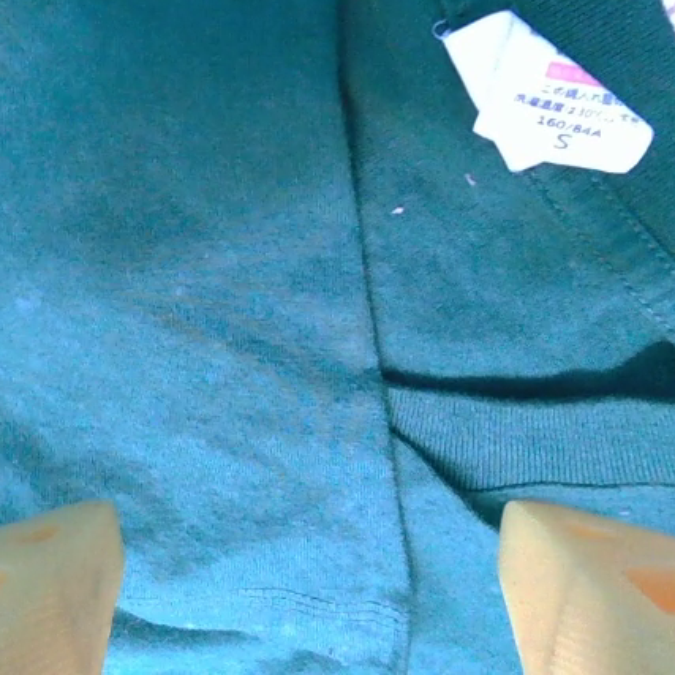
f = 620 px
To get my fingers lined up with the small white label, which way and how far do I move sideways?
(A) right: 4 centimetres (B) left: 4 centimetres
A
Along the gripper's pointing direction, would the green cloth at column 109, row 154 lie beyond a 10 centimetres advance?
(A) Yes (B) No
B
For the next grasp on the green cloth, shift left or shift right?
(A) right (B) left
B
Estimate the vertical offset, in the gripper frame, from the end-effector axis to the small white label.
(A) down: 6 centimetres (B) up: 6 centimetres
B
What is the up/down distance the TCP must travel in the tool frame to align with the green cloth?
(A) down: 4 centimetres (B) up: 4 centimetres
B
